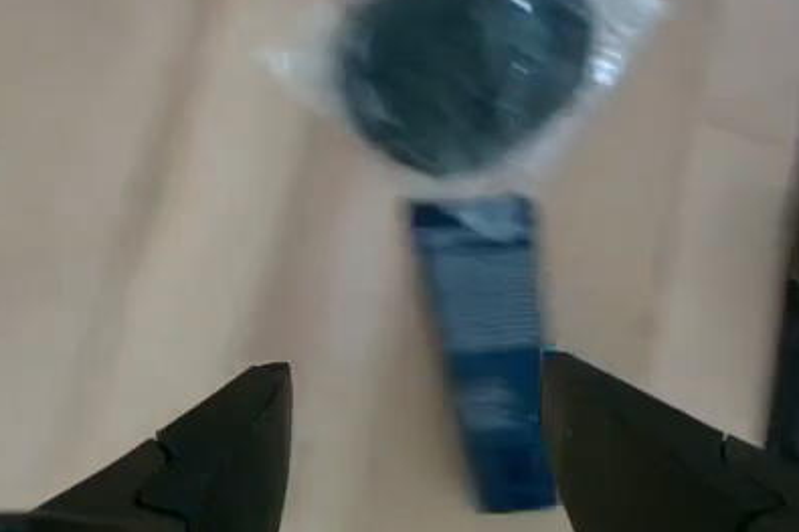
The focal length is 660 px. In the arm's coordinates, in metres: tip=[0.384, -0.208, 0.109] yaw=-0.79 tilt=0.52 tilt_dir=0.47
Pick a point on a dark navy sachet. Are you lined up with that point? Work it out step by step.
Dark navy sachet: at (484, 346)
Spot straight below the gripper: (327, 368)
Offset right in the image ≈ 0.046 m
Offset up in the image ≈ 0.007 m
Image right, in the arm's axes = (cos(yaw), sin(yaw)) = (cos(-0.79), sin(-0.79)) = (0.704, -0.710)
Image up, in the arm's axes = (-sin(yaw), cos(yaw)) = (0.710, 0.704)
Move = offset right × image right + offset up × image up = 0.046 × (0.704, -0.710) + 0.007 × (0.710, 0.704) = (0.037, -0.028) m
New position = tip + move = (0.384, -0.208) + (0.037, -0.028) = (0.421, -0.236) m
Length of the move = √(0.037² + (-0.028)²) = 0.046 m
Lined up (within 0.02 m)? 0.046 ≥ 0.02, so no
